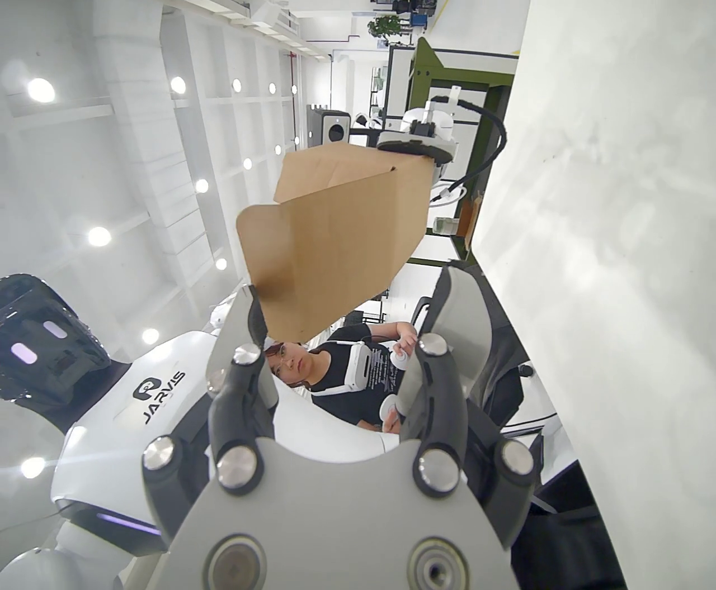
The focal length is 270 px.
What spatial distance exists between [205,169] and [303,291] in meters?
5.654

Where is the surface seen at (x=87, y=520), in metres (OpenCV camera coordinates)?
(-0.297, 0.270, 0.262)

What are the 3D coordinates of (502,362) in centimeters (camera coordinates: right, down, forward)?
(37.8, 19.4, 64.2)

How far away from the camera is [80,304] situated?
3387 mm

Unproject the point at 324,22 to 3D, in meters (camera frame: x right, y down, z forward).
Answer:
(-0.518, -5.481, 5.217)

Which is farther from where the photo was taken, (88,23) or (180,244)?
(180,244)

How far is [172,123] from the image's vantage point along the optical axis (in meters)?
4.088

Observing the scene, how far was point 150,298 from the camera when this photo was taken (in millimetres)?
4308

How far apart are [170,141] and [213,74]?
148.6cm

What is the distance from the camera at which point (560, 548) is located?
0.471 m

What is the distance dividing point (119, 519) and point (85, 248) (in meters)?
4.603

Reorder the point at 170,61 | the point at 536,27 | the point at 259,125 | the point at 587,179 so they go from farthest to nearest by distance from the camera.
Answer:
the point at 259,125, the point at 170,61, the point at 536,27, the point at 587,179

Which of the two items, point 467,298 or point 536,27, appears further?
point 536,27

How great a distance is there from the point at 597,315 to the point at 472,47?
2.956 meters

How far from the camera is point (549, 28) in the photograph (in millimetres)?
342

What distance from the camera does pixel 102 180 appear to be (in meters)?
3.473

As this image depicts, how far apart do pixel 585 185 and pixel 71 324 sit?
759mm

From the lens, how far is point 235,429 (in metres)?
0.065

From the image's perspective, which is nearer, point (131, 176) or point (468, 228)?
point (468, 228)

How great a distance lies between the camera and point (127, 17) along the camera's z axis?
3.076 metres

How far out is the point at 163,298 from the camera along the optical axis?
173.90 inches

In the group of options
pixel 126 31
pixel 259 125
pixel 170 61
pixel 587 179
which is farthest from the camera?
pixel 259 125

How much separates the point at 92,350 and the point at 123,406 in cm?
19.1
